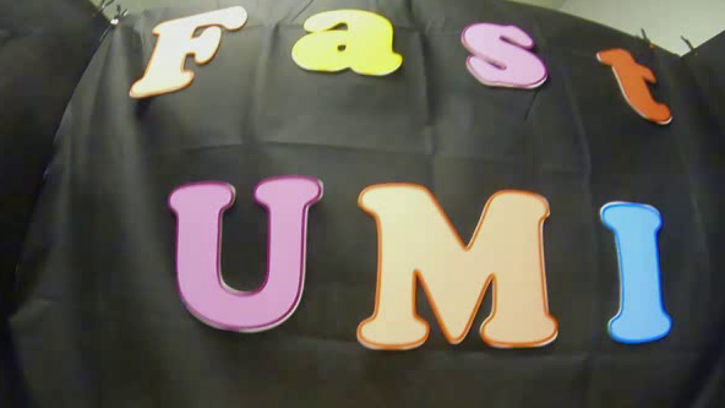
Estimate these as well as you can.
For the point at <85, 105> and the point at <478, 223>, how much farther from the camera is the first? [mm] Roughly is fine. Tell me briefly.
by 115 mm

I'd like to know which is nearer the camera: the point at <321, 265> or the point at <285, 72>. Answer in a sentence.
The point at <321, 265> is nearer the lens.

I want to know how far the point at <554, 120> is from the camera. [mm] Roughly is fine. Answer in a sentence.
The point at <554, 120> sits about 729 mm away.

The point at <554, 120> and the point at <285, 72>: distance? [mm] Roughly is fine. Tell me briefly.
About 552 mm apart.

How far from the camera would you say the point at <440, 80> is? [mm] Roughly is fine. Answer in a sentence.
That's 768 mm.

